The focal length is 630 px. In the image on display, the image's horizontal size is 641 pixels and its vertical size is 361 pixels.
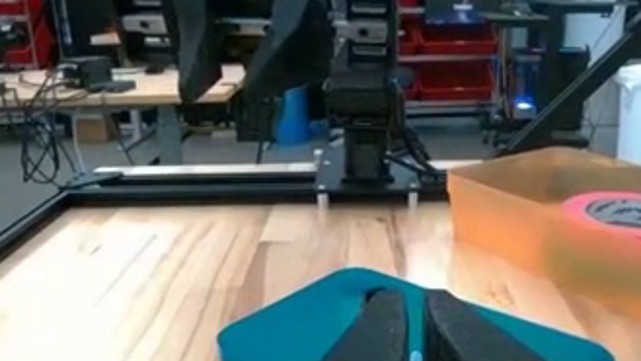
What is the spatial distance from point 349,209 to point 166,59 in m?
0.355

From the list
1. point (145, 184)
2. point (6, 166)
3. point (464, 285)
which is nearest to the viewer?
point (464, 285)

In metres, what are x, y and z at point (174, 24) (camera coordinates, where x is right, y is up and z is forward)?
(-0.087, 0.093, 0.391)

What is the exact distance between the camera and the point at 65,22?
14.999 ft

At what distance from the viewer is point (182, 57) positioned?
0.358m

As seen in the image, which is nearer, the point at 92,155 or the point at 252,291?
the point at 252,291

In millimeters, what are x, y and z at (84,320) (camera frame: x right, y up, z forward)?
(-187, -112, 508)

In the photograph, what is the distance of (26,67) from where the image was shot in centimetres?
264.3

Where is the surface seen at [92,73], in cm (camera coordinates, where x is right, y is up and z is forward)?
(-75.1, 35.2, 215.6)

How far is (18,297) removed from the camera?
21.78 inches

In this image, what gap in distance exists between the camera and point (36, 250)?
656 mm

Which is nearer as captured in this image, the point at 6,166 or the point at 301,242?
the point at 301,242

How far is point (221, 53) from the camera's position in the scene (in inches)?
16.03

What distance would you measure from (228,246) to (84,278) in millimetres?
138

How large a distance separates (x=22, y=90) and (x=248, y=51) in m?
1.961

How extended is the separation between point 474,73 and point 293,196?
3.746m

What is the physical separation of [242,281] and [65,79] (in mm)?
1877

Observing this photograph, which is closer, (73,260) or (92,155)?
(73,260)

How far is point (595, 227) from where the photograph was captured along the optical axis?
0.487 m

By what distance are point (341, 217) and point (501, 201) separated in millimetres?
203

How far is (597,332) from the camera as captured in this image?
456mm

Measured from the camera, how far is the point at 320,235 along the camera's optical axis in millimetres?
666

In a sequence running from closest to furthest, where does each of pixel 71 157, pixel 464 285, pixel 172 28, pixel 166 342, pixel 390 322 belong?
pixel 390 322
pixel 172 28
pixel 166 342
pixel 464 285
pixel 71 157
